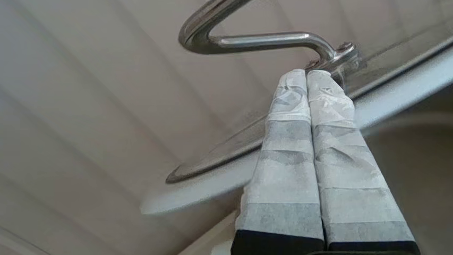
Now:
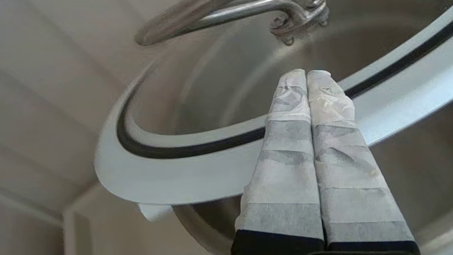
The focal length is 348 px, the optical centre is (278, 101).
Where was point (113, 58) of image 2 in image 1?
[187, 150]
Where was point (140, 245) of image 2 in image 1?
out of view
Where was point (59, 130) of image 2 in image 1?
[135, 215]
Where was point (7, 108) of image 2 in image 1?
[95, 196]
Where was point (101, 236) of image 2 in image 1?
out of view
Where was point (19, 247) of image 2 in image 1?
out of view
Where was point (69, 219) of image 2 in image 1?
out of view
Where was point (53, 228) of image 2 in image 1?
out of view
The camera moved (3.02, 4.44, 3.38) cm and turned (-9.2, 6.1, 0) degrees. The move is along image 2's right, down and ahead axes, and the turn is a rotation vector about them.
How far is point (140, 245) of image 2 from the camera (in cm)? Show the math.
Match in image 1: out of view, so can't triangulate
Estimated depth: about 41.7 cm
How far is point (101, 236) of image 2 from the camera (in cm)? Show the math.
Match in image 1: out of view, so can't triangulate
Estimated depth: about 45.5 cm
